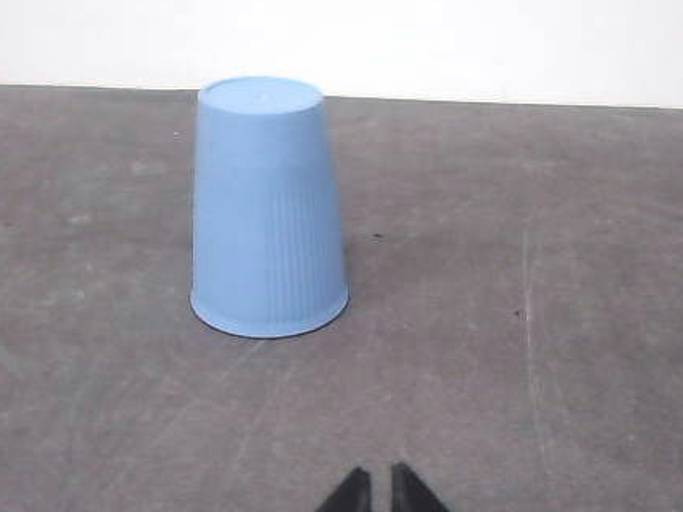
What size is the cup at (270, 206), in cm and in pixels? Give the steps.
True span ≈ 12.3 cm
Edge pixels: (270, 77), (270, 337)
Span in the image = 337 - 77 = 260 px
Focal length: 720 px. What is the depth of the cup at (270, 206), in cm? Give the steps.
Distance from the camera = focal length · true span / span in the image = 720 · 12.3 / 260 = 34.1 cm
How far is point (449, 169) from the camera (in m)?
0.551
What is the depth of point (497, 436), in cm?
30.3
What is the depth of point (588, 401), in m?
0.325
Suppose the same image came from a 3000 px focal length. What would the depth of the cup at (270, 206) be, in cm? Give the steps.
Distance from the camera = focal length · true span / span in the image = 3000 · 12.3 / 260 = 141.9 cm
